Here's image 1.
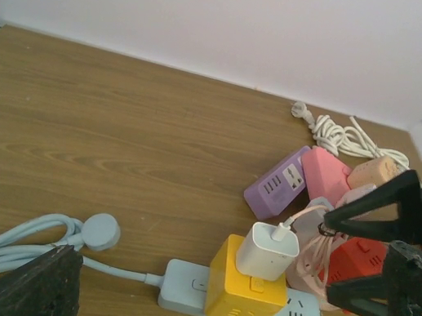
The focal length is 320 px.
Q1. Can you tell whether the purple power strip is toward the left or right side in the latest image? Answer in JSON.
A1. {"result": "right"}

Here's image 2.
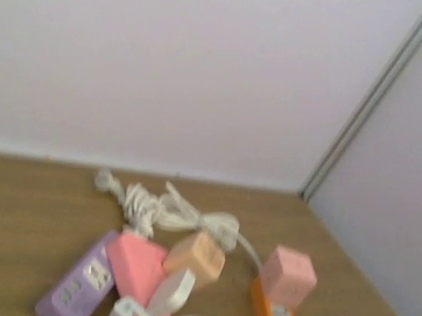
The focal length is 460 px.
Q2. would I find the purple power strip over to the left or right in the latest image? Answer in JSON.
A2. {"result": "left"}

